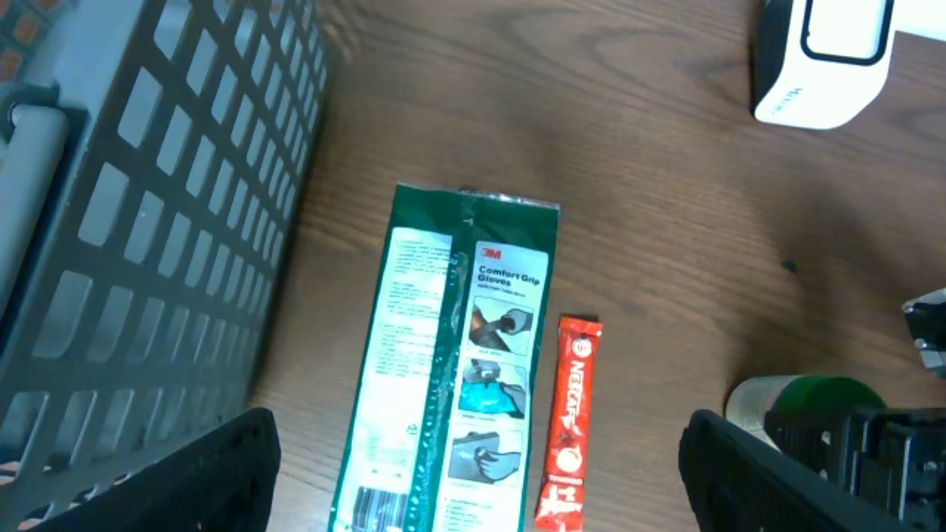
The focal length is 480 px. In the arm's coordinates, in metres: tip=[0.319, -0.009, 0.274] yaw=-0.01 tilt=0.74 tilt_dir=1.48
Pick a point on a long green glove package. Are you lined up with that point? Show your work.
Long green glove package: at (435, 463)
Where the gripper would land, going straight down: (445, 411)
Gap right in the picture ~ -0.007 m
Gap up in the picture ~ -0.036 m
Picture right, in the arm's axes = (cos(yaw), sin(yaw)) = (cos(-0.01), sin(-0.01)) = (1.000, -0.010)
Picture up, in the arm's axes = (-sin(yaw), cos(yaw)) = (0.010, 1.000)
Move = gap right * picture right + gap up * picture up = -0.007 * (1.000, -0.010) + (-0.036) * (0.010, 1.000) = (-0.007, -0.036) m
Goal = tip + move = (0.319, -0.009) + (-0.007, -0.036) = (0.312, -0.045) m
Distance to move = sqrt((-0.007)**2 + (-0.036)**2) = 0.037 m
Lined up (within 0.02 m)? 0.037 >= 0.02, so no
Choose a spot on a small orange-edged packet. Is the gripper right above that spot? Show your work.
Small orange-edged packet: at (566, 457)
Where the gripper would land, going straight down: (445, 411)
Gap right in the picture ~ 0.090 m
Gap up in the picture ~ -0.032 m
Picture right, in the arm's axes = (cos(yaw), sin(yaw)) = (cos(-0.01), sin(-0.01)) = (1.000, -0.010)
Picture up, in the arm's axes = (-sin(yaw), cos(yaw)) = (0.010, 1.000)
Move = gap right * picture right + gap up * picture up = 0.090 * (1.000, -0.010) + (-0.032) * (0.010, 1.000) = (0.090, -0.033) m
Goal = tip + move = (0.319, -0.009) + (0.090, -0.033) = (0.409, -0.042) m
Distance to move = sqrt(0.090**2 + (-0.033)**2) = 0.096 m
Lined up (within 0.02 m)? 0.096 >= 0.02, so no
